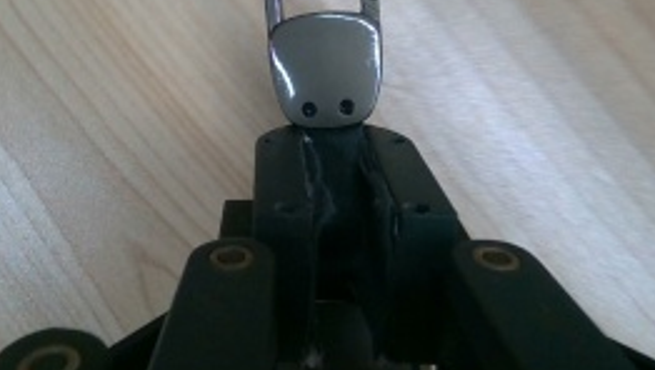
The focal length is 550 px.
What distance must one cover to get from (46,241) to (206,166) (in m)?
0.043

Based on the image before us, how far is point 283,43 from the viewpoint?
0.079m

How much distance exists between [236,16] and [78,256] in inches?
2.75

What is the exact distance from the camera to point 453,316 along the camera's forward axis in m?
0.073

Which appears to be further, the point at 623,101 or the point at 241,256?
the point at 623,101

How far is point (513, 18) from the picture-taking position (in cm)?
13.3

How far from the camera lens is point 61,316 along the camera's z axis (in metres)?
0.129

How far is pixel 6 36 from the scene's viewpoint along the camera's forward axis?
126 mm

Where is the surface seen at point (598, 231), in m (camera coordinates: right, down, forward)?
(0.064, 0.011, 0.135)

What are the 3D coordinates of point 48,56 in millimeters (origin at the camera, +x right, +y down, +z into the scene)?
(-69, -32, 127)

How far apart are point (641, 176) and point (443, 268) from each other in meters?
0.085

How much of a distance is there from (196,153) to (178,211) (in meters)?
0.014

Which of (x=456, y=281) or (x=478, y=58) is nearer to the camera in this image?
(x=456, y=281)

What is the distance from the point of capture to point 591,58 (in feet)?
0.439

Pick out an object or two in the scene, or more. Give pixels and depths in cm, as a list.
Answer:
- metal clip (323,16): 7.7 cm

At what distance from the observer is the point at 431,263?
0.076 metres

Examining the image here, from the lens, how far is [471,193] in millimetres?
134
